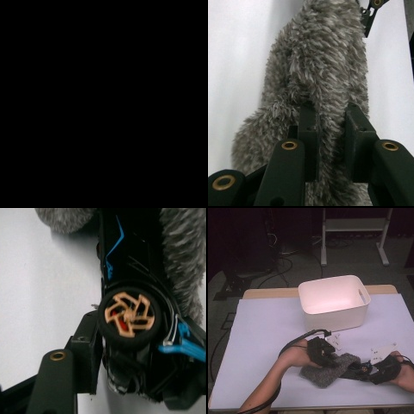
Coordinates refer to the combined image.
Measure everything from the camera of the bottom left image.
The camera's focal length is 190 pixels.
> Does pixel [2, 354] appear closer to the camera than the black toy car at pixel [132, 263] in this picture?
No
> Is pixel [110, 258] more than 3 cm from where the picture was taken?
Yes
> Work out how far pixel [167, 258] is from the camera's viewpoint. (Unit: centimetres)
6.9 cm
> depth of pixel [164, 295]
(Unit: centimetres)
7.2 cm
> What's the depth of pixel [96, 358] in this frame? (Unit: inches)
3.0 in
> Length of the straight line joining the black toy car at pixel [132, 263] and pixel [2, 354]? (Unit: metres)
0.110 m
